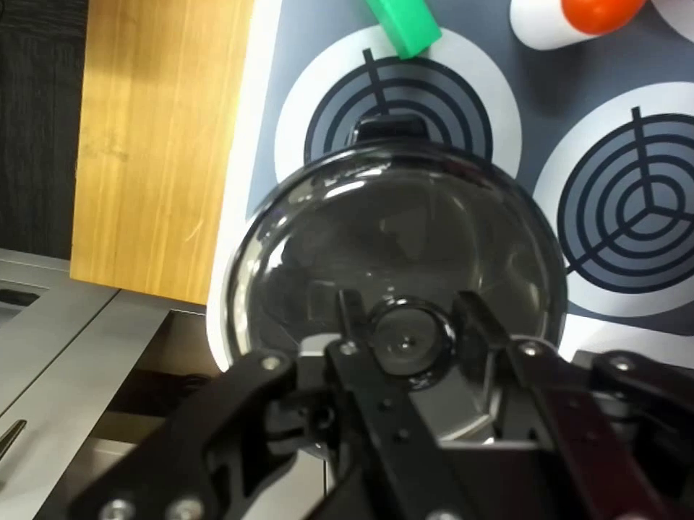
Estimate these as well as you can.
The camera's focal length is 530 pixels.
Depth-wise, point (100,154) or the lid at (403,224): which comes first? Looks like the lid at (403,224).
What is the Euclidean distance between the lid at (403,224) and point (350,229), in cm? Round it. Around 2 centimetres, point to point.
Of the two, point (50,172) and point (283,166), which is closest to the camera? Going with point (283,166).
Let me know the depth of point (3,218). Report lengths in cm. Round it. Depth: 109 centimetres.
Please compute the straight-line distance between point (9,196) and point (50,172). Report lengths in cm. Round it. Approximately 11 centimetres.
